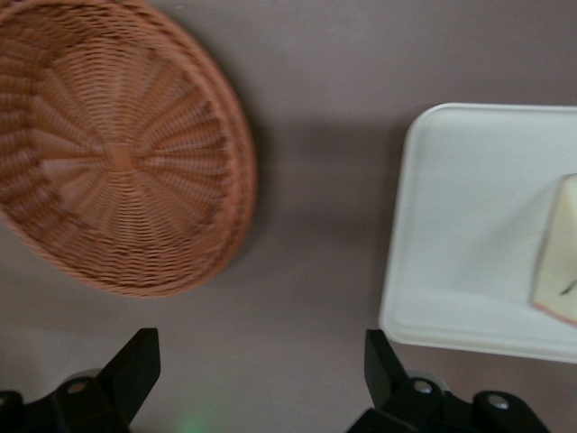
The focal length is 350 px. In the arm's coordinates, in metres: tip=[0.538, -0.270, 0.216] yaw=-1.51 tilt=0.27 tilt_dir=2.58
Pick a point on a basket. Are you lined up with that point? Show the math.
Basket: at (117, 153)
Spot straight below the gripper: (311, 194)
Offset right in the picture ≈ -0.204 m
Offset up in the picture ≈ 0.038 m
Picture right, in the arm's axes = (cos(yaw), sin(yaw)) = (cos(-1.51), sin(-1.51)) = (0.061, -0.998)
Picture up, in the arm's axes = (-sin(yaw), cos(yaw)) = (0.998, 0.061)
Move = offset right × picture right + offset up × picture up = -0.204 × (0.061, -0.998) + 0.038 × (0.998, 0.061) = (0.025, 0.206) m
Target = tip + move = (0.538, -0.270) + (0.025, 0.206) = (0.563, -0.064) m
Distance to move = √(0.025² + 0.206²) = 0.208 m
Lined up (within 0.02 m)? 0.208 ≥ 0.02, so no
